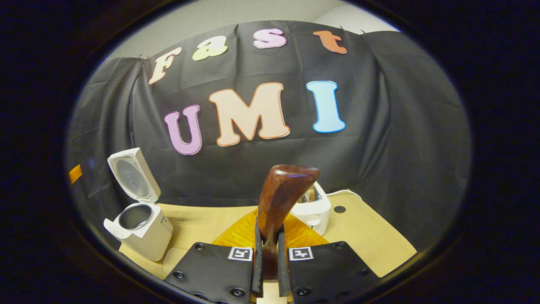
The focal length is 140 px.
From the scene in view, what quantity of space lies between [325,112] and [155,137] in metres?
1.014

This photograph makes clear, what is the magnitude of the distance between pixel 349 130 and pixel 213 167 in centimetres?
78.0

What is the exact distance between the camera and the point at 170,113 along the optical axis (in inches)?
23.82

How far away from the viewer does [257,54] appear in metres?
0.566

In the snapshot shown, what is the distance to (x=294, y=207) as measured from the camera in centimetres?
36.3

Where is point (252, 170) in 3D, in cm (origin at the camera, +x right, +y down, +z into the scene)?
(-9.1, 9.2, 72.0)

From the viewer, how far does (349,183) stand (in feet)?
2.218

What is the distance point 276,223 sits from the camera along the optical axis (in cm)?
8.8

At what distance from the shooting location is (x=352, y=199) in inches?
21.78

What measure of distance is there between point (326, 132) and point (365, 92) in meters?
0.392

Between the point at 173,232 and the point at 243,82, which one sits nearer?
the point at 173,232

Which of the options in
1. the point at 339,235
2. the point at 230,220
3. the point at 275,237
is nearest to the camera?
the point at 275,237

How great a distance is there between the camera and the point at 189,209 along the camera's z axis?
596 mm

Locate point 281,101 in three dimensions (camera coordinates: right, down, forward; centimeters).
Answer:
(5.8, -30.1, 62.9)

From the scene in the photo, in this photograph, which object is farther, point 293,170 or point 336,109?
point 336,109

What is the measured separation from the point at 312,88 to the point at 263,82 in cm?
25.4

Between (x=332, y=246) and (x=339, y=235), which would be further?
(x=339, y=235)

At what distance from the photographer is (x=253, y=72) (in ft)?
1.942

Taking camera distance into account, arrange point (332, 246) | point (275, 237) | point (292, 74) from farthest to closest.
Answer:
point (292, 74)
point (275, 237)
point (332, 246)

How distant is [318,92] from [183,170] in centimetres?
90.7

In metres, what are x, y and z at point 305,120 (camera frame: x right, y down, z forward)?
(0.177, -0.197, 0.645)

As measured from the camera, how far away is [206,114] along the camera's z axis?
63.6cm

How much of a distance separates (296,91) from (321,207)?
0.604 m
